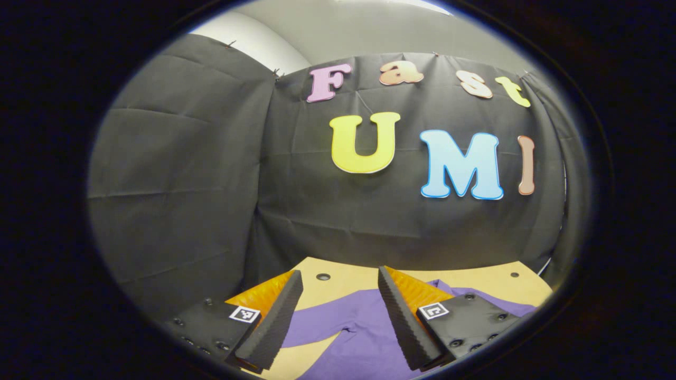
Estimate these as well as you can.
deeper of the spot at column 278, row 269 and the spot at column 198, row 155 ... The spot at column 278, row 269
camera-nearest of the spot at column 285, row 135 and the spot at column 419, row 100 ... The spot at column 419, row 100
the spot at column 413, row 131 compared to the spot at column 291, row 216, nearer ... The spot at column 413, row 131
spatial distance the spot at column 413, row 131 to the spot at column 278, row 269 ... 1211 millimeters
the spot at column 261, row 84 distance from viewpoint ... 1045 millimeters
